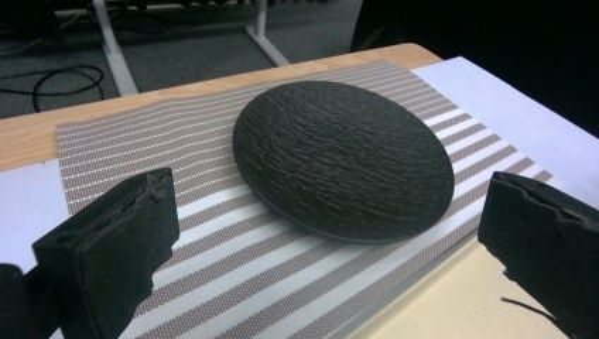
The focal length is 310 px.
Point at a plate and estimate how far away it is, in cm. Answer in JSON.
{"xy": [344, 153], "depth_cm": 30.3}
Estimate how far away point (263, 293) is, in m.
0.208
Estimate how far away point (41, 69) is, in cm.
130.3
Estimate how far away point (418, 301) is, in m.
0.218
